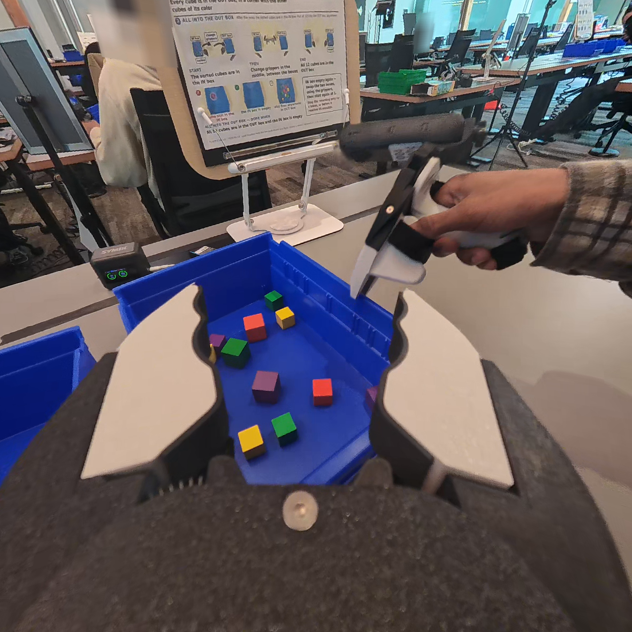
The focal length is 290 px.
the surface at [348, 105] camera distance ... 53 cm
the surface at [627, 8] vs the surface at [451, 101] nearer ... the surface at [451, 101]
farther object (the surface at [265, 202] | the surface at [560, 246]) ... the surface at [265, 202]
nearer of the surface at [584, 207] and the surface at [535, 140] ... the surface at [584, 207]
